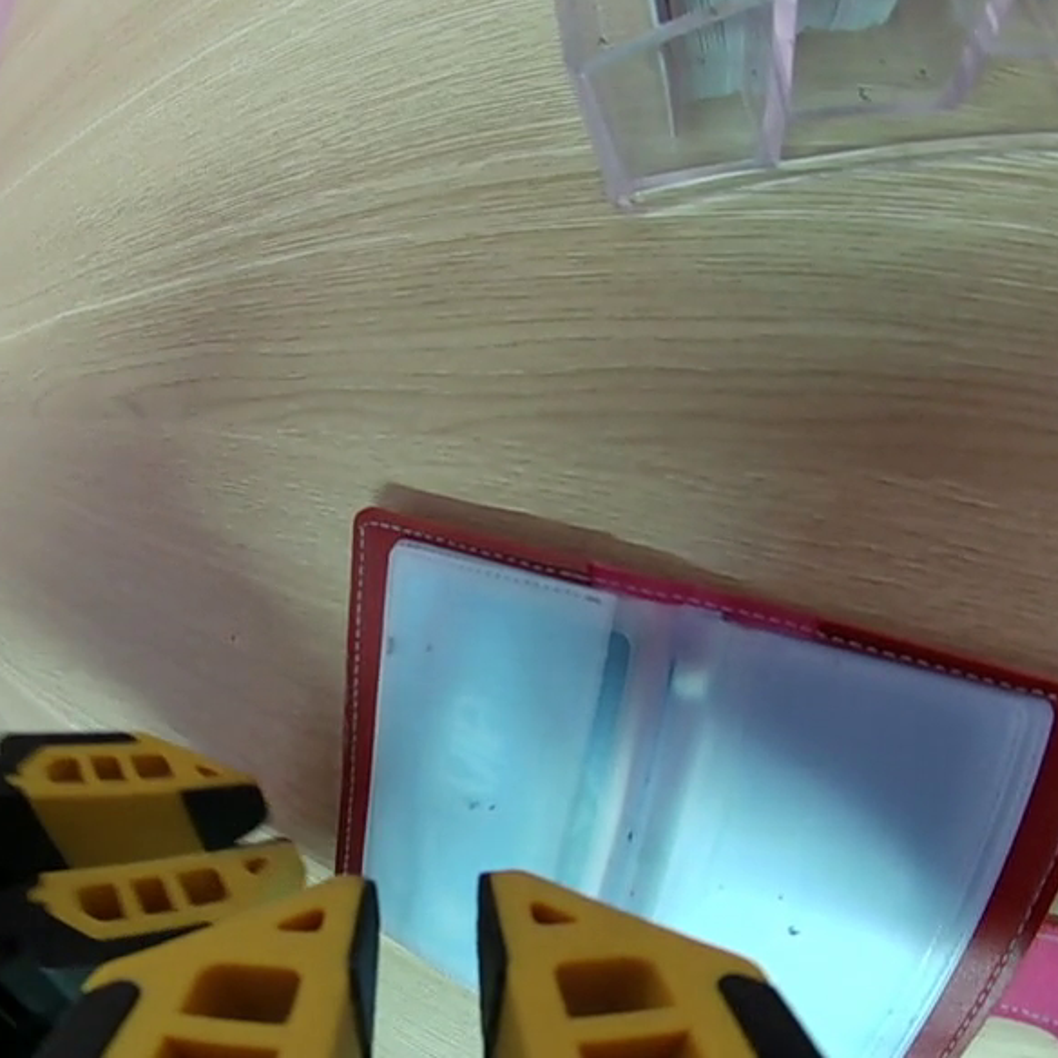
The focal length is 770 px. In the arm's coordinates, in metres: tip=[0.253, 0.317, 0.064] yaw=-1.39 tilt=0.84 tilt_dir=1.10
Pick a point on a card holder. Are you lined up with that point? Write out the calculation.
Card holder: pixel (808, 799)
Going straight down, the gripper lands at: (613, 799)
Offset right in the image ~ 0.035 m
Offset up in the image ~ 0.005 m
Image right, in the arm's axes = (cos(yaw), sin(yaw)) = (cos(-1.39), sin(-1.39)) = (0.180, -0.984)
Image up, in the arm's axes = (-sin(yaw), cos(yaw)) = (0.984, 0.180)
Move = offset right * image right + offset up * image up = 0.035 * (0.180, -0.984) + 0.005 * (0.984, 0.180) = (0.011, -0.034) m
New position = tip + move = (0.253, 0.317) + (0.011, -0.034) = (0.264, 0.283) m
Length of the move = sqrt(0.011**2 + (-0.034)**2) = 0.036 m
Lined up (within 0.02 m)? 0.036 >= 0.02, so no
